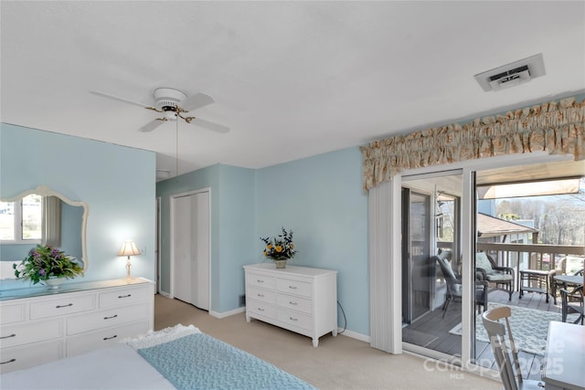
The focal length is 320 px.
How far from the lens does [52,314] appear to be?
2842 mm

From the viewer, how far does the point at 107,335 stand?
10.3 ft

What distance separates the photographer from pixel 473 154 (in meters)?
2.77

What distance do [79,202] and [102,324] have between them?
1298mm

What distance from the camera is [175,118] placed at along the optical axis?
244 cm

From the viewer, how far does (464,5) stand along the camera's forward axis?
140 cm

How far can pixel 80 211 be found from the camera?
134 inches

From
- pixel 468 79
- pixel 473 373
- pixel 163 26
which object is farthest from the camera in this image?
pixel 473 373

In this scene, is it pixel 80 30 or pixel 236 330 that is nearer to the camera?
pixel 80 30

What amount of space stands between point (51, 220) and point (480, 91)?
160 inches

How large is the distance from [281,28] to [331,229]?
9.54ft

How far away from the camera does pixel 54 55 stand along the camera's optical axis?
5.81 ft

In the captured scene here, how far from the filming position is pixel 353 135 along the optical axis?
3400 mm

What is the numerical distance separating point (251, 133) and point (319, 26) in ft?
6.06

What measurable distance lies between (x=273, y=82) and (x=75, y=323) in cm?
287

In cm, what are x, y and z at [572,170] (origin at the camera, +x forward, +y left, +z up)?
(258, -229, 20)

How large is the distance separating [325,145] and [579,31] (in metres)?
2.49

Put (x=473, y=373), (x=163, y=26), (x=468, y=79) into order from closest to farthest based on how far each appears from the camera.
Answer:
(x=163, y=26) → (x=468, y=79) → (x=473, y=373)

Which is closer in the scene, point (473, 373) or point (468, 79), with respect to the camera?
point (468, 79)

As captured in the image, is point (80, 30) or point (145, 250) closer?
point (80, 30)

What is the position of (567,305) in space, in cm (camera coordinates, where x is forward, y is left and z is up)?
(263, -229, -92)

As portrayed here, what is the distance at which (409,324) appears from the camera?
3.50 metres

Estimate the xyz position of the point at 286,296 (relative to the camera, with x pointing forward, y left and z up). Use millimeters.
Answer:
(3938, 74, -1267)
